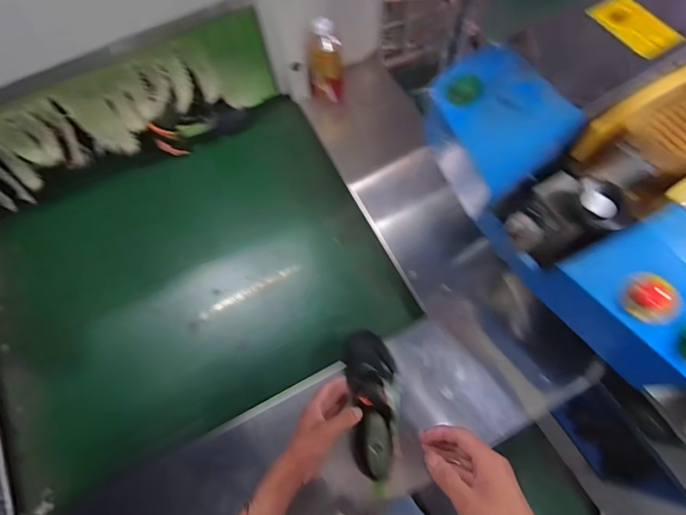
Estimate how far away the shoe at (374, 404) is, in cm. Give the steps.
Opposite edges: (367, 329), (381, 482)
Physical size parallel to the image plane ≈ 24.3 cm
Size in the image = √((381 - 367)² + (482 - 329)²) = 154 px
Focal length ≈ 380 px
Depth = focal length × physical size / size in the image = 380 × 24.3 / 154 = 60.0 cm
